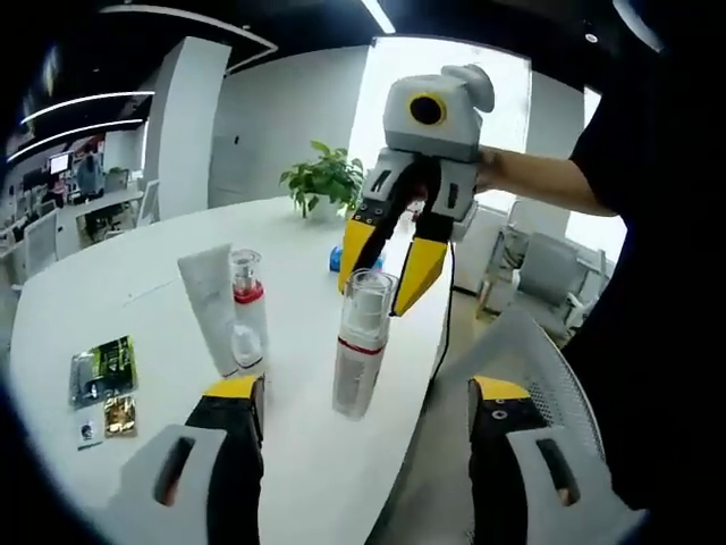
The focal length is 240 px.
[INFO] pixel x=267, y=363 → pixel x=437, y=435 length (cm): 25.6
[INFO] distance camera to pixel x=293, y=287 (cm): 51.3
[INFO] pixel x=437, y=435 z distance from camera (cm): 25.1
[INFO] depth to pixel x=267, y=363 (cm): 30.9
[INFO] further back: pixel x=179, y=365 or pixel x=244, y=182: pixel x=244, y=182
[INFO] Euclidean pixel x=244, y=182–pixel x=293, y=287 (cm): 319.7
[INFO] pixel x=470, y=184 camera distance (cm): 15.8
